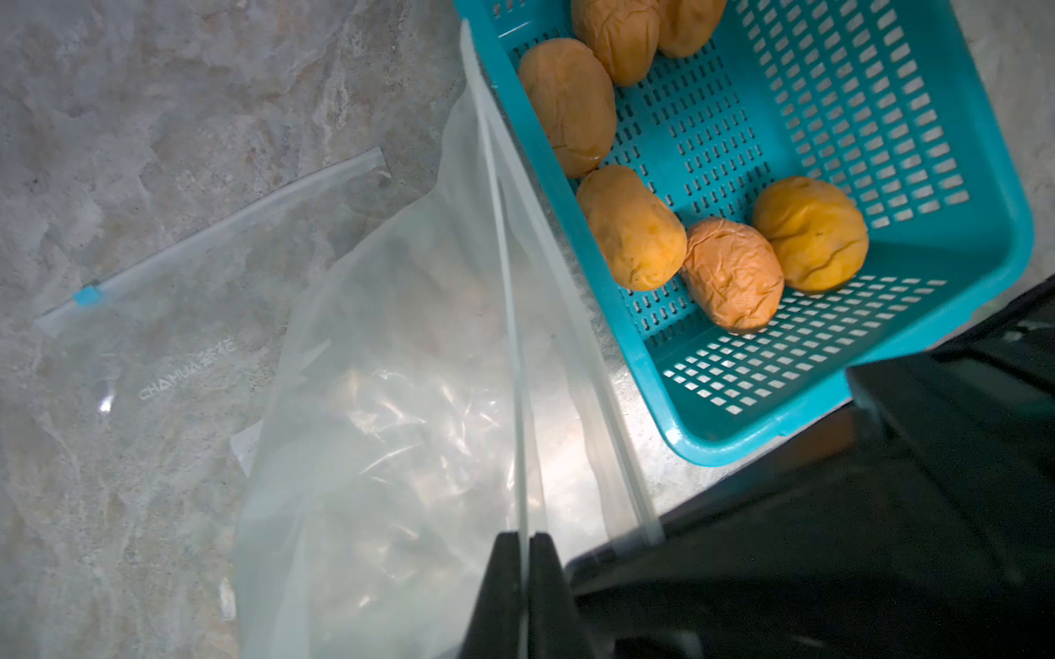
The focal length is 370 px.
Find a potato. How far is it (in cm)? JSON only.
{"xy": [639, 232], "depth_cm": 25.4}
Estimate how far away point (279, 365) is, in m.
0.29
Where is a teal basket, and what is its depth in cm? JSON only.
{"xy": [840, 92], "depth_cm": 26.8}
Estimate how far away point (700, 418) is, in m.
0.24
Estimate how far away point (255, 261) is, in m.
0.29
